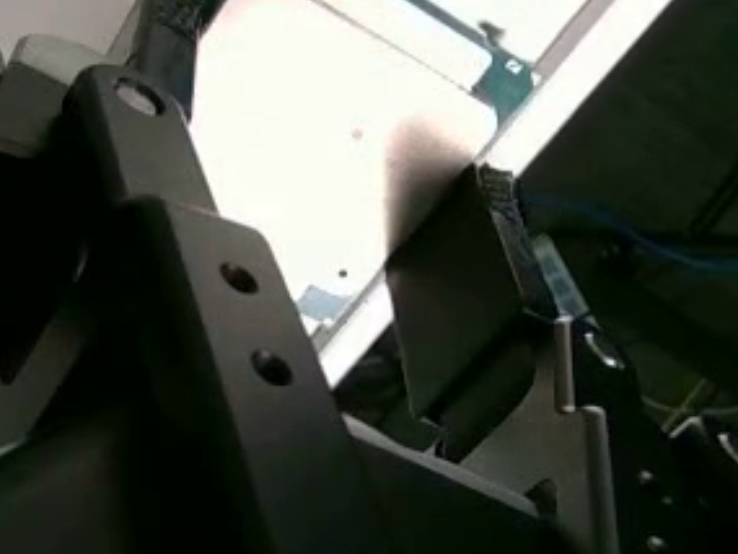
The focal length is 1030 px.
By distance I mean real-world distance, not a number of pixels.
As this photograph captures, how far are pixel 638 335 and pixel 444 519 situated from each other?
4.607 feet

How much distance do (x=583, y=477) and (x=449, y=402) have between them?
42 mm

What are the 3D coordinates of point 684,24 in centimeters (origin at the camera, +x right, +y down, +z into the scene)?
(35.4, -28.5, 122.6)

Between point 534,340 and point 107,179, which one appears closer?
point 107,179

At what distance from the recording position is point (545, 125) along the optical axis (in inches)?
13.51

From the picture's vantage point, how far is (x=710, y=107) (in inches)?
50.84

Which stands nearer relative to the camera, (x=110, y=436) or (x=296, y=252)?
(x=110, y=436)

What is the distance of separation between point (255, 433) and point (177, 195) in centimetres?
3.2

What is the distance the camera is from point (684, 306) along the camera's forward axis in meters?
1.436

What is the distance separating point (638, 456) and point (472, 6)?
0.232m

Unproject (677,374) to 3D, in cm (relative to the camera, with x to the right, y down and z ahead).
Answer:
(42.6, 13.7, 149.4)

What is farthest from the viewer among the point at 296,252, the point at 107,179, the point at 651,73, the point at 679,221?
the point at 679,221

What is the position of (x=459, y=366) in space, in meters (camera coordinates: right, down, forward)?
(0.012, 0.012, 0.143)

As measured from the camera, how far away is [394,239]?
0.163 meters

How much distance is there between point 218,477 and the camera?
7.1cm

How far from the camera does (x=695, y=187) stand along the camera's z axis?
135.4 cm

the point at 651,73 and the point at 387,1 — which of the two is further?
the point at 651,73

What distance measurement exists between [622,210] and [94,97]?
4.297 feet

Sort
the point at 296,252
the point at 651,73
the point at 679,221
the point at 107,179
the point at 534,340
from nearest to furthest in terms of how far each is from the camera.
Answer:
the point at 107,179, the point at 534,340, the point at 296,252, the point at 651,73, the point at 679,221

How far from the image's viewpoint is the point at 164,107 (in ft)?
0.367

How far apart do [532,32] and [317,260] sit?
188 millimetres

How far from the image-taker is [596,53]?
0.330 meters

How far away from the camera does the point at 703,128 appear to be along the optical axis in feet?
4.280
